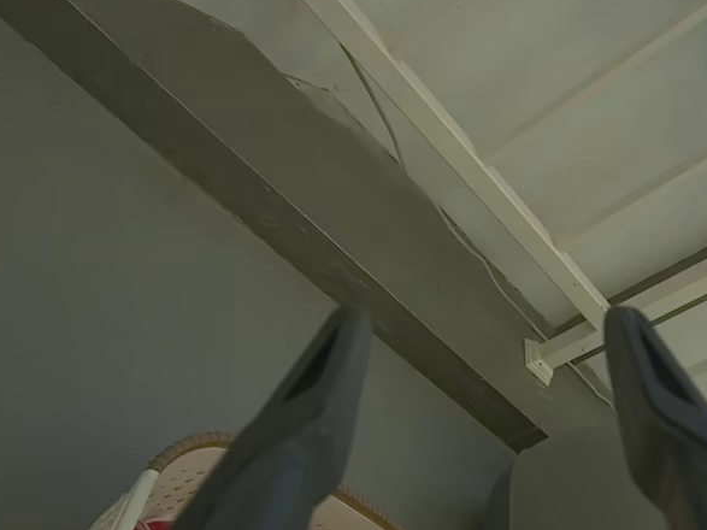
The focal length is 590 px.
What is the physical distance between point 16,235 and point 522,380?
75.8 cm

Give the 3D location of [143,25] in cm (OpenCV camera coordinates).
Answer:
(-24.2, -28.1, 75.6)

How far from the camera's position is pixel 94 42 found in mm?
705

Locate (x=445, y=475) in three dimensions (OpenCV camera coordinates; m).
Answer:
(0.130, 0.303, 0.828)

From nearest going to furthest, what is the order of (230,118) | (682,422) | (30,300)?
(682,422) < (30,300) < (230,118)

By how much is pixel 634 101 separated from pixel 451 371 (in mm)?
558

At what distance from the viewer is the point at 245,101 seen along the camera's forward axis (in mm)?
831

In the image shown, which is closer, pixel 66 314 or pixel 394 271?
pixel 66 314

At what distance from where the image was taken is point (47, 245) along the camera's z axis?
604mm

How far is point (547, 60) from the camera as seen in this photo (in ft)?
3.144

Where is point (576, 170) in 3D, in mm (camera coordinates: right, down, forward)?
(410, -178, 1047)

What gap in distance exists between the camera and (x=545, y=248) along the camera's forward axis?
894 mm

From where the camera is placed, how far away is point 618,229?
3.600ft

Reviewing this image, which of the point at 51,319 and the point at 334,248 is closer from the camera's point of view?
the point at 51,319

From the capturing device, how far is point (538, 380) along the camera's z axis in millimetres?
1044

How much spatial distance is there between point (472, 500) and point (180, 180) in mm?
594

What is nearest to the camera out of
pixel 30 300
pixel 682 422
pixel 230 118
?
pixel 682 422

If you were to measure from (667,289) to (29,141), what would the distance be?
89.6cm

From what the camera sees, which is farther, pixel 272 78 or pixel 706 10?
pixel 272 78

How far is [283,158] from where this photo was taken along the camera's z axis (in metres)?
0.827

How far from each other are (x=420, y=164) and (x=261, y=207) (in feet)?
1.293

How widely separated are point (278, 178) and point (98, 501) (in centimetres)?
43.0

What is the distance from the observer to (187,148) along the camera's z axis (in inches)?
29.94
